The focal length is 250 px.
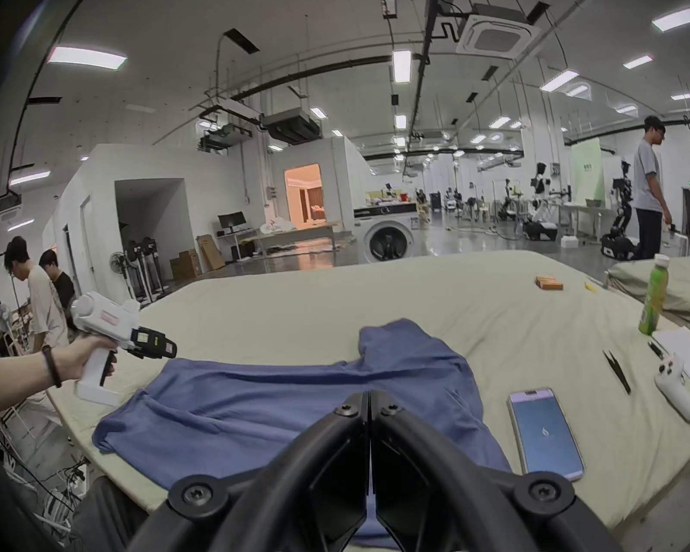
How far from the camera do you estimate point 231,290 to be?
1.11 m

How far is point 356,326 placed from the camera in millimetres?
586

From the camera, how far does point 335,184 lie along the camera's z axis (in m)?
6.93

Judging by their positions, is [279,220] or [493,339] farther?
[279,220]

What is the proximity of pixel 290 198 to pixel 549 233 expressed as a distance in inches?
272.71

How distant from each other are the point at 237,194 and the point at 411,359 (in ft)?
24.64

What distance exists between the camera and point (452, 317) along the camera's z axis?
535 mm

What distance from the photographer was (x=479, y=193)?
7.09m

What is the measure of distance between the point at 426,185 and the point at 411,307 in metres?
8.05

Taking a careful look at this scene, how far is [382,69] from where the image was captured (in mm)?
5623

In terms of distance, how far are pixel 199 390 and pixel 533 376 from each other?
1.970 ft

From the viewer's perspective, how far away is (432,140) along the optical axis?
737.7 centimetres

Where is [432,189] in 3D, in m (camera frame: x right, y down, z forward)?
(2.856, -2.935, 7.568)

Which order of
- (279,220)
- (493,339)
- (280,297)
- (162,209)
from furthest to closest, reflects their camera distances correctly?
(162,209), (279,220), (280,297), (493,339)

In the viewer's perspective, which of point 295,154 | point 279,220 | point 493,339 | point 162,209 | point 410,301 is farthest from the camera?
point 295,154

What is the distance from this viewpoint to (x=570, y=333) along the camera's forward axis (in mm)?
349

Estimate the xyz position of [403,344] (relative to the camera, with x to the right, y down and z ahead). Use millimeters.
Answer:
(109, 130, 444)

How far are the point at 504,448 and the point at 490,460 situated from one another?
34mm

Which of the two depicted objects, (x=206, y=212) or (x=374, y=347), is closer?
(x=374, y=347)

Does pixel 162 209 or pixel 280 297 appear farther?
pixel 162 209

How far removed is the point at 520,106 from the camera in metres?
4.70

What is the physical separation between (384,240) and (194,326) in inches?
73.06

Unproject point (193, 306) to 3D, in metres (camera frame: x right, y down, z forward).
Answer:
(-0.670, 0.126, 0.951)
